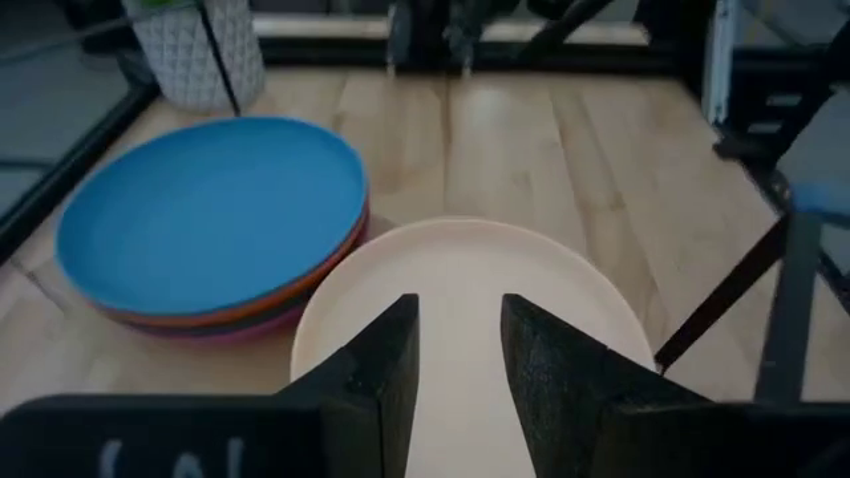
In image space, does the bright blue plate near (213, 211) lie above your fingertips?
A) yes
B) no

A) yes

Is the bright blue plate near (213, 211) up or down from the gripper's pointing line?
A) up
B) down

B) down

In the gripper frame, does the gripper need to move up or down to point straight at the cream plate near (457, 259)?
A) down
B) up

A) down

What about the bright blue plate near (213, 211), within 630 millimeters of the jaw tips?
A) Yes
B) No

A) Yes

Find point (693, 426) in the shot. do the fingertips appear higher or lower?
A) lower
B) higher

B) higher

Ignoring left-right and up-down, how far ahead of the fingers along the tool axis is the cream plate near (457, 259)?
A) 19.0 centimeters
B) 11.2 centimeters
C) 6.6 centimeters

A) 19.0 centimeters

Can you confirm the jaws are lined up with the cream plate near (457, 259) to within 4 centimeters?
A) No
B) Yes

A) No

